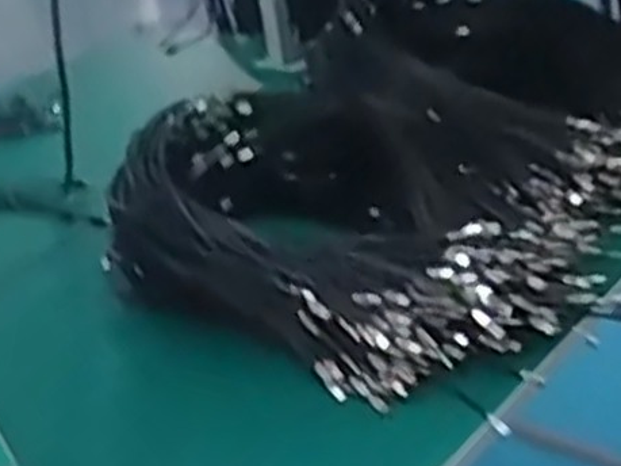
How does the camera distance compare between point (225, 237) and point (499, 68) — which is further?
point (499, 68)

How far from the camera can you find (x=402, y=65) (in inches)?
42.39

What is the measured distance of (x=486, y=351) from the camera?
85.4cm

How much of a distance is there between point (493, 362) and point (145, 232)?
1.157 feet

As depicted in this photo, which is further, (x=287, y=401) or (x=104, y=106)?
(x=104, y=106)

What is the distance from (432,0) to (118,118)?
691mm

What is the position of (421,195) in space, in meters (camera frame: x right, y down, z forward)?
(0.104, -0.034, 0.953)

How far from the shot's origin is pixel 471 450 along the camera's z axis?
80.2 centimetres

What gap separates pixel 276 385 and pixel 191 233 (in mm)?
156

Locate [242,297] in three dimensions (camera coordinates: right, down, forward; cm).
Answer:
(-6.0, 5.8, 91.3)

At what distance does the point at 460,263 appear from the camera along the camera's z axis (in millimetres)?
862

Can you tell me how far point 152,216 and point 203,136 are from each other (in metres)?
0.193

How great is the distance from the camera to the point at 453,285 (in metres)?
0.853

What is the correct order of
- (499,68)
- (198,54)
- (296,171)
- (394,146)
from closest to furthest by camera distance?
1. (394,146)
2. (296,171)
3. (499,68)
4. (198,54)

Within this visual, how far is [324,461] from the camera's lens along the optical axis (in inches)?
34.48

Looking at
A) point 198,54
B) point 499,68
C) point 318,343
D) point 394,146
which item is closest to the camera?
point 318,343

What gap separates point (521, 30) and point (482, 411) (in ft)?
2.052

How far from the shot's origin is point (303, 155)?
1.100m

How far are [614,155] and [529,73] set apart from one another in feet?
0.863

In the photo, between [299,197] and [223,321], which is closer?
[223,321]

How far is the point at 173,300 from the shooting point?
100.2 centimetres

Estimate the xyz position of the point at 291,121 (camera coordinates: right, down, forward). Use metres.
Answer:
(-0.020, -0.119, 1.106)

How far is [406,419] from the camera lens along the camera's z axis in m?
0.825
